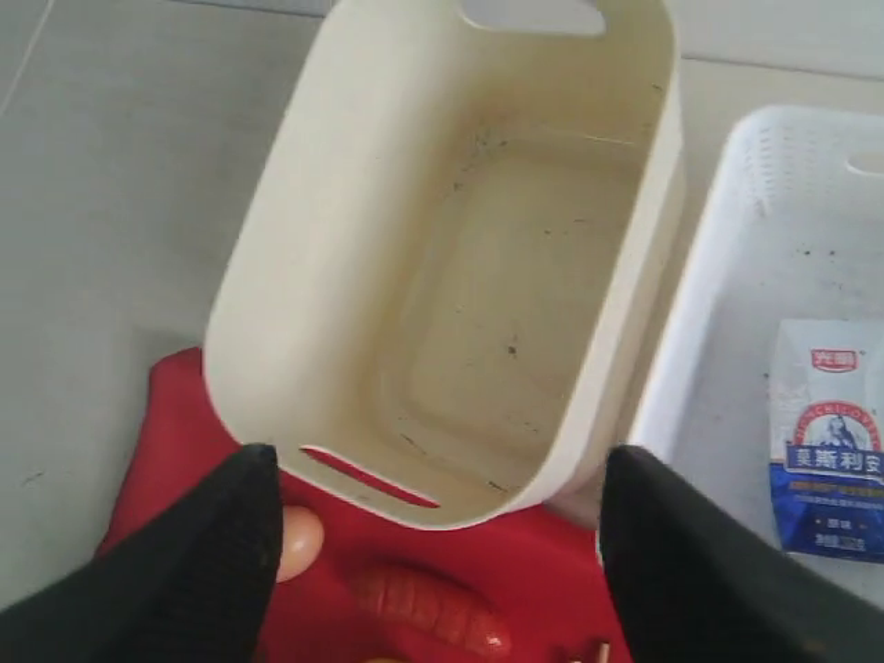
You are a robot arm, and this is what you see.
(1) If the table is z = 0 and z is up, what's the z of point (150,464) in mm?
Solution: 19
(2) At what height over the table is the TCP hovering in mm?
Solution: 269
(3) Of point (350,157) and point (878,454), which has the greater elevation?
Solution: point (350,157)
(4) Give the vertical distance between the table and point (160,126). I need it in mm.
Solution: 0
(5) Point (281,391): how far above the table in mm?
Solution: 96
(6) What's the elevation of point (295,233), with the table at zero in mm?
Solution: 110
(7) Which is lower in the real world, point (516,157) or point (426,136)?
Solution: point (516,157)
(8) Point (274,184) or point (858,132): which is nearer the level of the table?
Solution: point (858,132)
